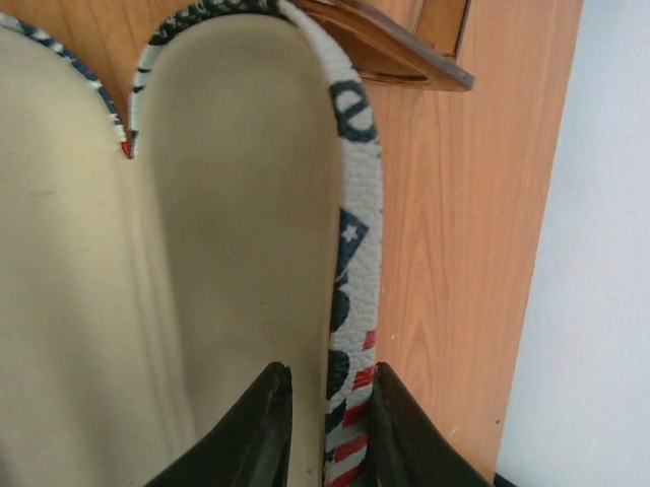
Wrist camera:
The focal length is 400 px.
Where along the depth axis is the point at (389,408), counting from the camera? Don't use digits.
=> three inches
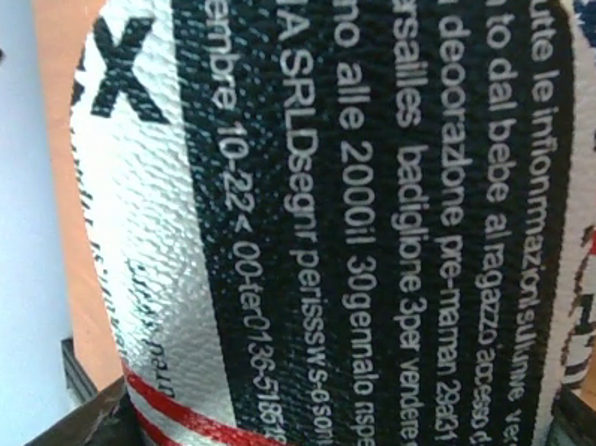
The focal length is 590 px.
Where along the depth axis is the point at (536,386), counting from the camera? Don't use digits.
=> three inches
